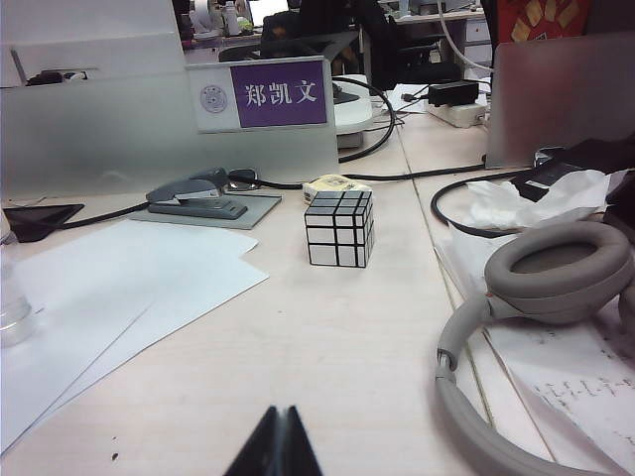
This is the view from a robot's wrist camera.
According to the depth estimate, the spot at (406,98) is 105 centimeters from the camera.
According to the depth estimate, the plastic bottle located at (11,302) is 37 centimeters from the camera.
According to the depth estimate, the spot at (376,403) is 30 centimeters from the camera.
